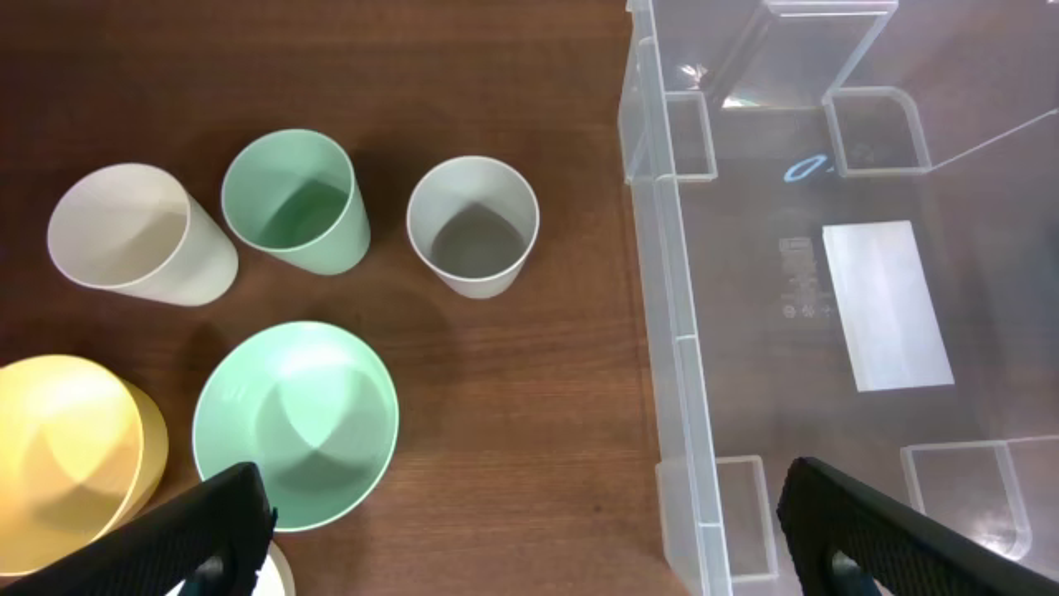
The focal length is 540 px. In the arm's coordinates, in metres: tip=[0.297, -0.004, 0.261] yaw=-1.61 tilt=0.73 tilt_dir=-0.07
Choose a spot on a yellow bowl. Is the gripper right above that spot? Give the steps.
Yellow bowl: pixel (83, 424)
Going straight down, the gripper lands at: (517, 462)
Error right in the picture ≈ -0.287 m
Error up in the picture ≈ 0.022 m
Picture right, in the arm's axes = (cos(yaw), sin(yaw)) = (cos(-1.61), sin(-1.61)) = (-0.039, -0.999)
Picture up, in the arm's axes = (-sin(yaw), cos(yaw)) = (0.999, -0.039)
Move = error right · picture right + error up · picture up = -0.287 · (-0.039, -0.999) + 0.022 · (0.999, -0.039) = (0.033, 0.286) m
Goal = tip + move = (0.297, -0.004) + (0.033, 0.286) = (0.330, 0.282) m
Distance to move = √(0.033² + 0.286²) = 0.288 m
Lined up (within 0.02 m)? 0.288 ≥ 0.02, so no
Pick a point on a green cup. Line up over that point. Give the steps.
Green cup: pixel (292, 204)
Going straight down, the gripper lands at: (517, 462)
Error right in the picture ≈ -0.160 m
Error up in the picture ≈ 0.173 m
Picture right, in the arm's axes = (cos(yaw), sin(yaw)) = (cos(-1.61), sin(-1.61)) = (-0.039, -0.999)
Picture up, in the arm's axes = (-sin(yaw), cos(yaw)) = (0.999, -0.039)
Move = error right · picture right + error up · picture up = -0.160 · (-0.039, -0.999) + 0.173 · (0.999, -0.039) = (0.179, 0.153) m
Goal = tip + move = (0.297, -0.004) + (0.179, 0.153) = (0.476, 0.149) m
Distance to move = √(0.179² + 0.153²) = 0.235 m
Lined up to begin with (within 0.02 m)? 0.235 ≥ 0.02, so no
